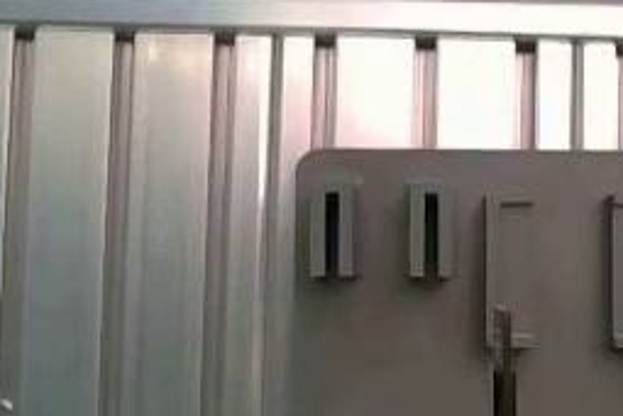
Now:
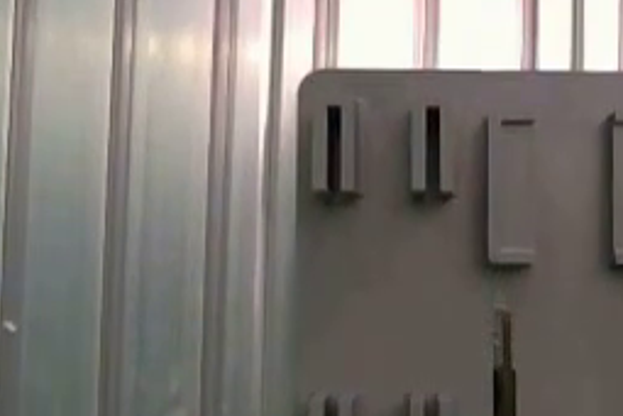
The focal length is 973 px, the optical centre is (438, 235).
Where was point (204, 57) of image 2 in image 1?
[202, 135]
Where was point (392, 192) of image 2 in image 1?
[390, 272]
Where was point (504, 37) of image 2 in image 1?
[503, 114]
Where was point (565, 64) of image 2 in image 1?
[564, 143]
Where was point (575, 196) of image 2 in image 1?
[574, 277]
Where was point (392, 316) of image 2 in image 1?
[390, 397]
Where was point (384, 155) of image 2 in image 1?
[383, 235]
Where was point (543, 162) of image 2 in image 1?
[542, 242]
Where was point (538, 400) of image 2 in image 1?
out of view
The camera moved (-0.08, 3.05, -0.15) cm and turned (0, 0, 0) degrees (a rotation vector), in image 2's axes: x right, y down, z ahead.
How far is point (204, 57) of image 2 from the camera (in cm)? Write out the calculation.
In image 1: (202, 135)
Lens distortion: small
Corrected for the turn = (202, 135) rotated by (0, 0, 0) degrees = (202, 135)
Disparity in y = 135 - 57 = 78 px
Pixels from centre = 135 - 235 = -100 px
Depth = (focal length * move down - pixels from centre * move ahead) / disparity = (973 * 3.05 - (-100) * (-0.15)) / 78 = (2967.65 - 15) / 78 = 2952.65 / 78 = 37.9 cm
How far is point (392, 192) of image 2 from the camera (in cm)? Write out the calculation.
In image 1: (390, 272)
Lens distortion: small
Corrected for the turn = (390, 272) rotated by (0, 0, 0) degrees = (390, 272)
Disparity in y = 272 - 192 = 80 px
Pixels from centre = 272 - 235 = 37 px
Depth = (focal length * move down - pixels from centre * move ahead) / disparity = (973 * 3.05 - 37 * (-0.15)) / 80 = (2967.65 - (-5.55)) / 80 = 2973.2 / 80 = 37.2 cm
